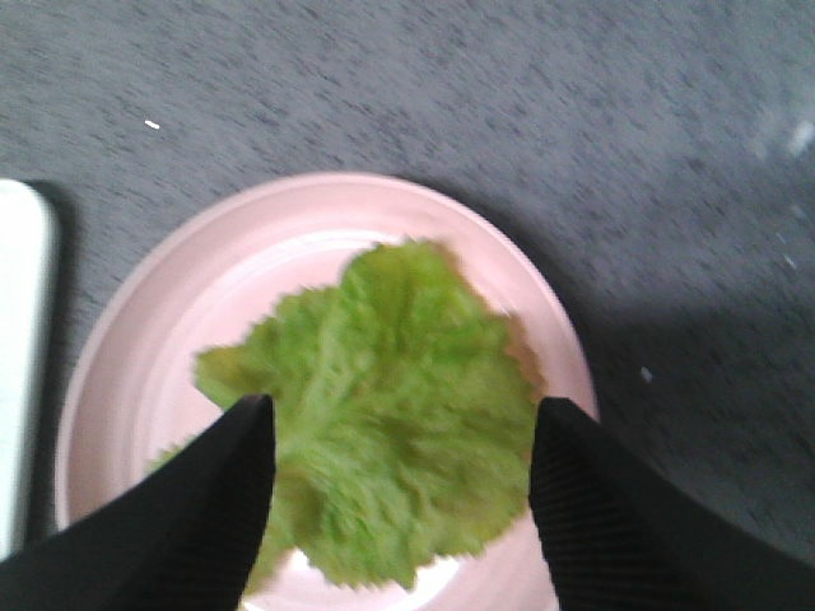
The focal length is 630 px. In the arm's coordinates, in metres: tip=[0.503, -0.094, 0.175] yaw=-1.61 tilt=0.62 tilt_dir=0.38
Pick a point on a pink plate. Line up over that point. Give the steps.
Pink plate: at (284, 236)
Spot straight below the gripper: (481, 430)
Gap right in the picture ≈ -0.082 m
Gap up in the picture ≈ 0.075 m
Picture right, in the arm's axes = (cos(yaw), sin(yaw)) = (cos(-1.61), sin(-1.61)) = (-0.039, -0.999)
Picture up, in the arm's axes = (-sin(yaw), cos(yaw)) = (0.999, -0.039)
Move = gap right × picture right + gap up × picture up = -0.082 × (-0.039, -0.999) + 0.075 × (0.999, -0.039) = (0.078, 0.079) m
New position = tip + move = (0.503, -0.094) + (0.078, 0.079) = (0.581, -0.015) m
Distance to move = √(0.078² + 0.079²) = 0.111 m
Lined up before moving (within 0.02 m)? 0.111 ≥ 0.02, so no
